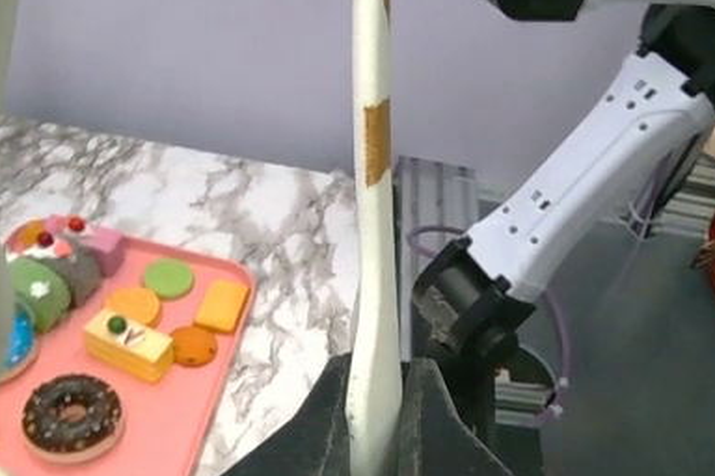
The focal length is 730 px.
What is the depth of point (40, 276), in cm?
57.7
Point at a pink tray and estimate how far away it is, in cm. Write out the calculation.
Pixel: (155, 458)
Endpoints: (40, 346), (215, 410)
Apparent size = sqrt((215 - 40)**2 + (410 - 346)**2) = 186 px
True size ~ 15.1 cm
Distance from the camera = focal length * true size / apparent size = 730 * 15.1 / 186 = 59.3 cm
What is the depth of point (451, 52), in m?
0.764
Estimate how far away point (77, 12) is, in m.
0.721
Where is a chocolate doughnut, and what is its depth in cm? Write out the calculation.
Pixel: (71, 421)
Endpoints: (73, 374), (73, 462)
Apparent size = 462 - 374 = 88 px
True size ~ 6.6 cm
Distance from the camera = focal length * true size / apparent size = 730 * 6.6 / 88 = 54.8 cm
